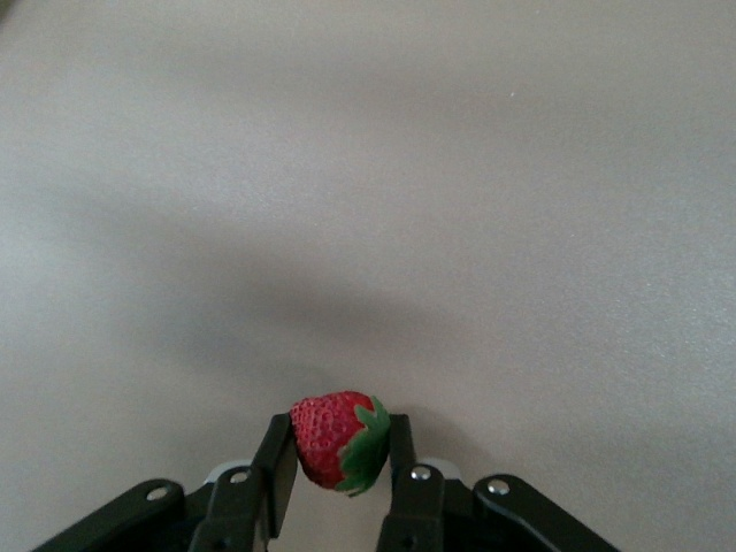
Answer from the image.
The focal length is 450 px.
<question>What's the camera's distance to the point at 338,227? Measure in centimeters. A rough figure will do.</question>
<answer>Maybe 22cm.</answer>
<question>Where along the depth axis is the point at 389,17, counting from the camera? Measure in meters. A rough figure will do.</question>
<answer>Roughly 0.22m from the viewpoint.</answer>
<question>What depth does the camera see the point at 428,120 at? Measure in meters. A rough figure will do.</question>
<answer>About 0.21m.</answer>
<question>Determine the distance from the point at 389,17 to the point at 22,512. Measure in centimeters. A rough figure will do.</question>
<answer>Roughly 33cm.</answer>
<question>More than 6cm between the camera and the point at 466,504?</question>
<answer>Yes</answer>
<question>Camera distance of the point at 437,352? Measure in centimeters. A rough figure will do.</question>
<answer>Somewhere near 19cm.</answer>
